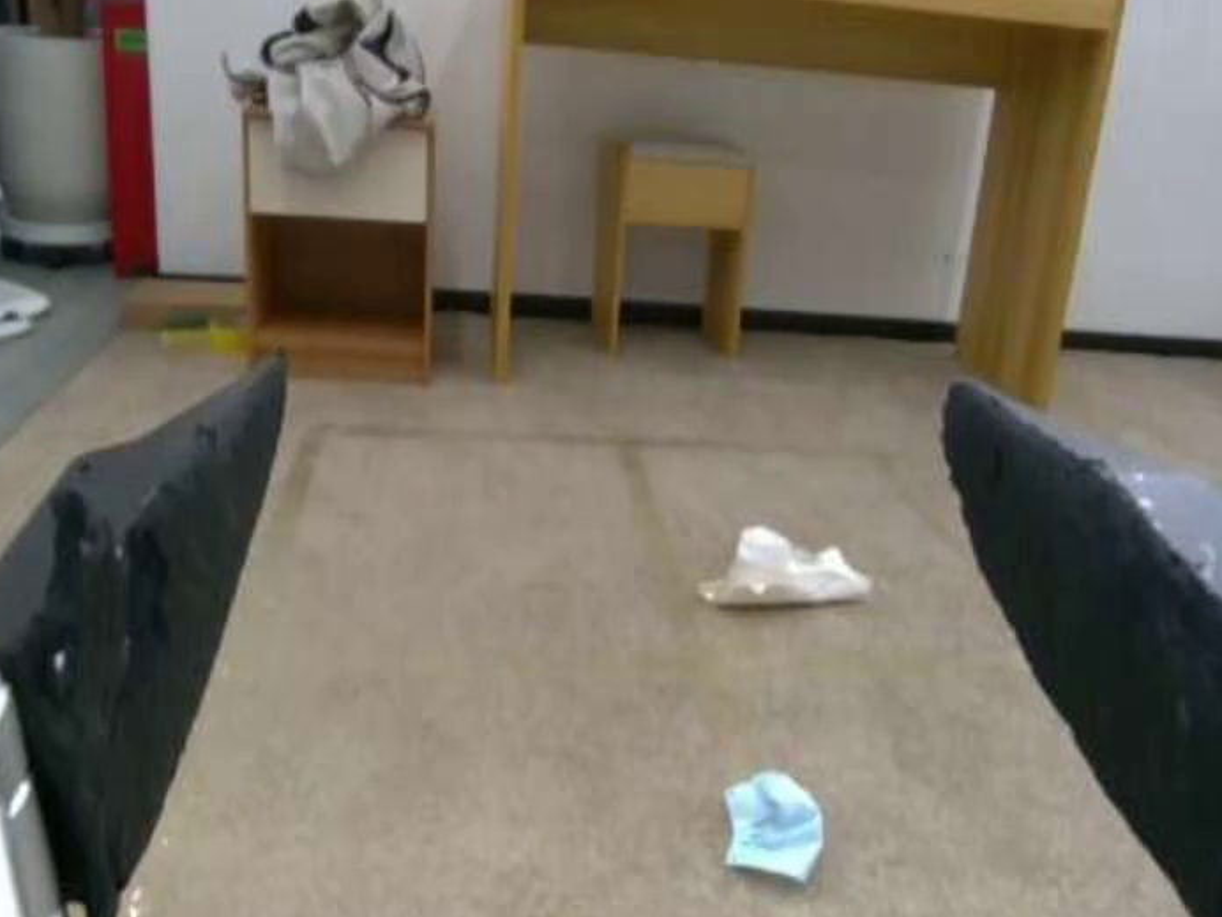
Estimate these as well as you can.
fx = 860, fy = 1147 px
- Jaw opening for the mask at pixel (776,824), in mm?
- 99 millimeters
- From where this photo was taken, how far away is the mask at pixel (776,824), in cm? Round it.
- 91 centimeters
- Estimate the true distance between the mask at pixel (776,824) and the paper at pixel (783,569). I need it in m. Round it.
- 0.41 meters
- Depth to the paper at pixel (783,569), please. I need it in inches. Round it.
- 50 inches
